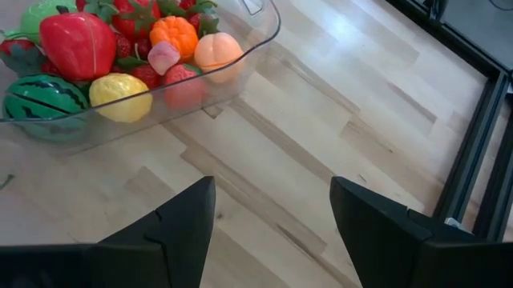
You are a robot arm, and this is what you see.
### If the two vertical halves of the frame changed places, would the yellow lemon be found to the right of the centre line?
Yes

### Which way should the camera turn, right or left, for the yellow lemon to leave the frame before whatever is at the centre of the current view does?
Right

